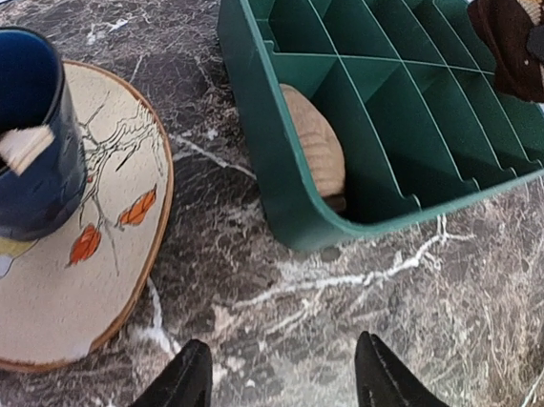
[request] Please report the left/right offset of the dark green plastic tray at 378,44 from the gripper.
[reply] 7.9 centimeters to the right
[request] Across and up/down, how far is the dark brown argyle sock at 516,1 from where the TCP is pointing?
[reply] 13.6 centimeters to the right, then 12.7 centimeters up
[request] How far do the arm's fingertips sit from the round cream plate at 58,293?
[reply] about 13.6 centimeters
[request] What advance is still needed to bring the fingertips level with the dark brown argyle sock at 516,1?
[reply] about 10.3 centimeters
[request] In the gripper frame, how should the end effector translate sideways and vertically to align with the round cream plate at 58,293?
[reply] 12.4 centimeters to the left, then 3.1 centimeters down
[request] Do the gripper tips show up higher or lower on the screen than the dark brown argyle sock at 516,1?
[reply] lower
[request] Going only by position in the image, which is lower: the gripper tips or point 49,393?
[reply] point 49,393
